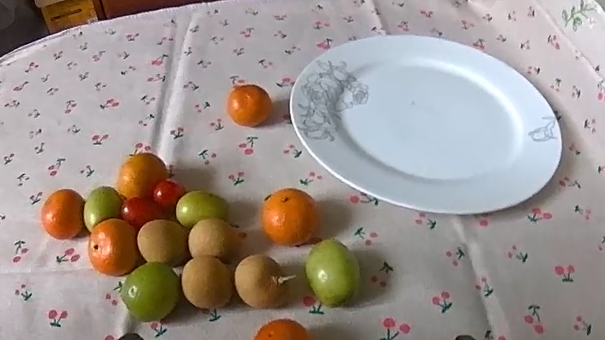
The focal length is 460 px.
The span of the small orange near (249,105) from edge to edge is 3.2 cm.
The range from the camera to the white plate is 32.1 cm.
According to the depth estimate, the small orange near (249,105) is 31.5 cm from the camera.
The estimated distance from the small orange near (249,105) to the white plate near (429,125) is 13.0 cm.
